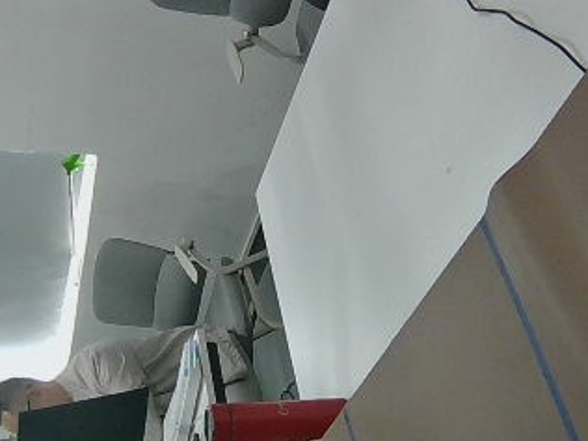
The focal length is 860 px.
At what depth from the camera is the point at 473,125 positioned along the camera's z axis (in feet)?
3.400

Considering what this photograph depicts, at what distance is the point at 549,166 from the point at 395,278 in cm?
50.9

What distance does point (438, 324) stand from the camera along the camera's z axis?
2.943 ft

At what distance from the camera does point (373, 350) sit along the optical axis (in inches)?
50.39

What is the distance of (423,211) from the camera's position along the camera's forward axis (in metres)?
1.144

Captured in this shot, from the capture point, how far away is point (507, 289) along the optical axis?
0.784 metres

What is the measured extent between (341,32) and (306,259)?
1.320ft

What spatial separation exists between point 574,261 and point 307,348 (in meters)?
0.872

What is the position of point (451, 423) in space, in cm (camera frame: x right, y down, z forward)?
(15.8, 20.5, 87.0)

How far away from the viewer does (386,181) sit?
125.2 centimetres

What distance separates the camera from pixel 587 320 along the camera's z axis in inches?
26.90

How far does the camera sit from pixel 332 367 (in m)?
1.423

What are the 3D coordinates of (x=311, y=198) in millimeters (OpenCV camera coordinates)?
(31, -40, 1529)

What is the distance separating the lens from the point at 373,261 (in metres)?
1.287

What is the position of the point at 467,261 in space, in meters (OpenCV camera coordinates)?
(0.169, 0.040, 0.845)

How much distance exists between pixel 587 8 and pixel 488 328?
0.326m
